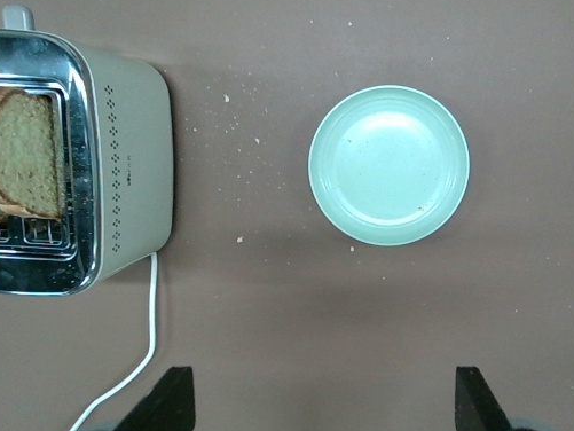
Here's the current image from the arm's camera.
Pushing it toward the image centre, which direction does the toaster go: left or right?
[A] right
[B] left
A
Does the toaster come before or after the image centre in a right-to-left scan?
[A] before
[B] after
B
